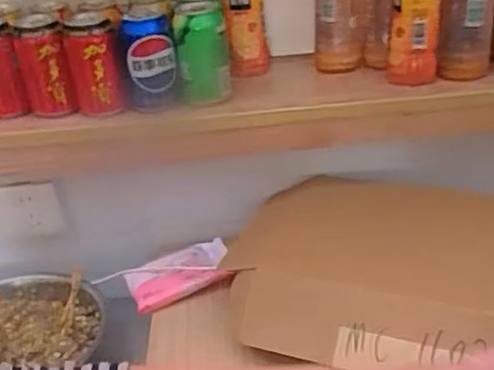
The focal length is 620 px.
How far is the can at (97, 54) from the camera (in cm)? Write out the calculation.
Edge pixels: (86, 4), (99, 117)
Real size ≈ 14.1 cm
Apparent size = sqrt((99 - 86)^2 + (117 - 4)^2) = 114 px
Distance = focal length * real size / apparent size = 620 * 14.1 / 114 = 76.7 cm
